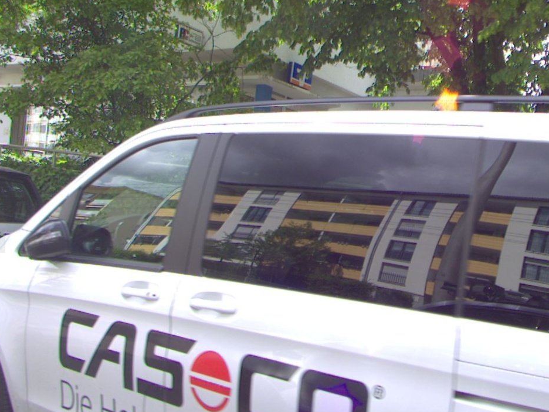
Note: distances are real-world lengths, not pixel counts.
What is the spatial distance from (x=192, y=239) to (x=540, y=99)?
4.68 feet

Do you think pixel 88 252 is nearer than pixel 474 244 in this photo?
No

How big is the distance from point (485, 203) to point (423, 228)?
0.73 ft

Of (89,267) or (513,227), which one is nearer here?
(513,227)

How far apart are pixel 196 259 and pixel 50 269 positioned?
101 cm

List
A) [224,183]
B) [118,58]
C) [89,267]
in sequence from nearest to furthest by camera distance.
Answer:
[224,183] < [89,267] < [118,58]

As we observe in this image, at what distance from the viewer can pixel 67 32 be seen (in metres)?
9.06

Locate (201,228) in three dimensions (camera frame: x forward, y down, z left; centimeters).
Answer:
(242, 9, 28)

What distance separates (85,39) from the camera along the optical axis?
29.3ft

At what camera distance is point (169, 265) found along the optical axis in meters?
2.43

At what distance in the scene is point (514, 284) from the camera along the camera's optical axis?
1.53 metres

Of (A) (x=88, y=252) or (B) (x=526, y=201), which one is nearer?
(B) (x=526, y=201)

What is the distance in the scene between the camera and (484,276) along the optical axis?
61.8 inches

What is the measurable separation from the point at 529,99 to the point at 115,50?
7.40 meters

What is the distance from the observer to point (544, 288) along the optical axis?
1469 millimetres

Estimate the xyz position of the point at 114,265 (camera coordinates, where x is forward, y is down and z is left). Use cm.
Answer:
(272, 26, 68)

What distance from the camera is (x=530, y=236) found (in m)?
1.50

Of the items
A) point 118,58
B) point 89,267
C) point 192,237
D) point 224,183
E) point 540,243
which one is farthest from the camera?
point 118,58

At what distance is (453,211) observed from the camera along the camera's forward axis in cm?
167

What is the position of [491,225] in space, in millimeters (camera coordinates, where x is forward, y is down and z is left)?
(1591, 51, -623)

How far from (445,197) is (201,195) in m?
1.05

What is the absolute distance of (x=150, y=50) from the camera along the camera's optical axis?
8167 mm

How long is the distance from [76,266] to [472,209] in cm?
196
